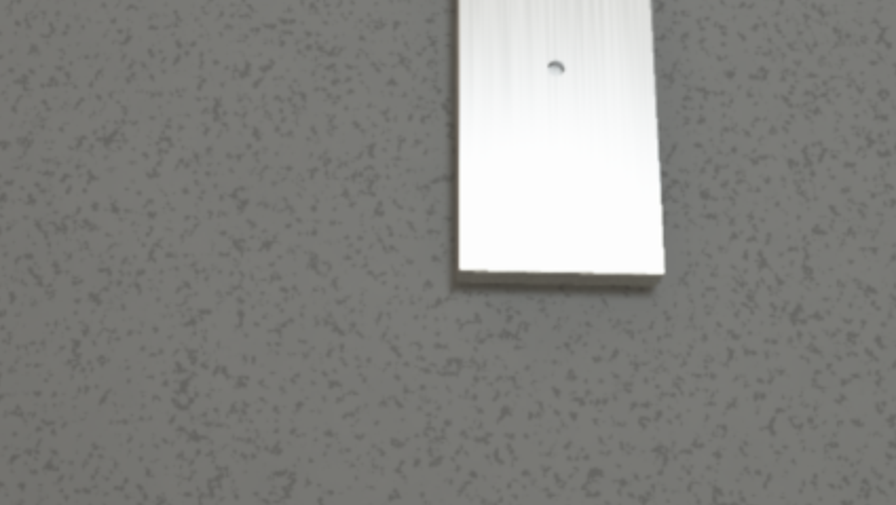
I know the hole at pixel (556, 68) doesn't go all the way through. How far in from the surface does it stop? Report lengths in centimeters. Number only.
0.4
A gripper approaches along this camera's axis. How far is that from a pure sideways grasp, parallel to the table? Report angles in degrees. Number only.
73
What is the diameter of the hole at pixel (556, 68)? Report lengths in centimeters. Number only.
0.5
